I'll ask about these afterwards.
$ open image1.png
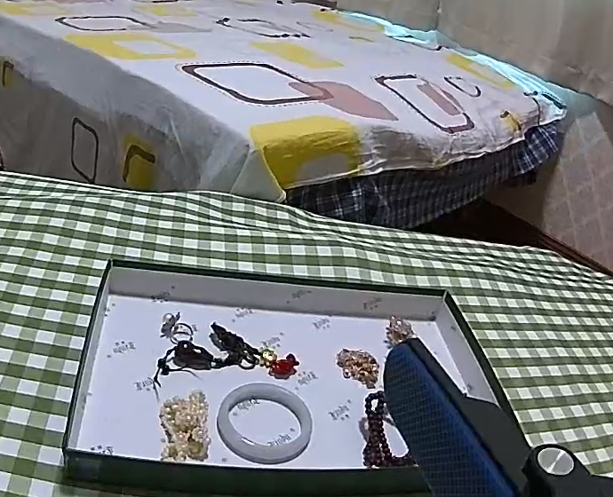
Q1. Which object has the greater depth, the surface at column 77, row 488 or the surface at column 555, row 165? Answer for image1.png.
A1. The surface at column 555, row 165

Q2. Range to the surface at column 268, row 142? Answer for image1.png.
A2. 70.8 cm

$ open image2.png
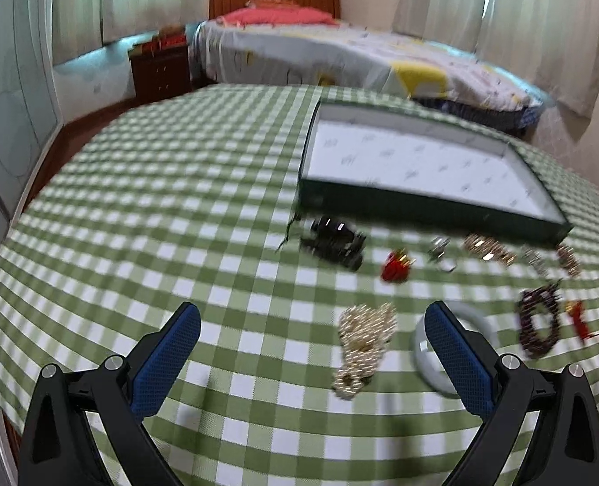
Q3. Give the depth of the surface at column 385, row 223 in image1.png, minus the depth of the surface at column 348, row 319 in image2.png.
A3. 84.2 cm

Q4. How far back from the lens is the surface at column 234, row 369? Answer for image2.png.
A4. 14.7 cm

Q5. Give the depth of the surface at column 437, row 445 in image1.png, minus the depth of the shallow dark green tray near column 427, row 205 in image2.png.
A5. -11.7 cm

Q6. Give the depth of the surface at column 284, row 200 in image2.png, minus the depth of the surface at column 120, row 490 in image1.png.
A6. -5.8 cm

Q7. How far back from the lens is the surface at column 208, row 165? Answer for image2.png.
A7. 28.7 cm

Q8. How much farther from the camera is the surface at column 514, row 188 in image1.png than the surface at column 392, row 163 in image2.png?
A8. 161.2 cm

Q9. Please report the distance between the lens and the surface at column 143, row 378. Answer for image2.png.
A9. 6.5 cm

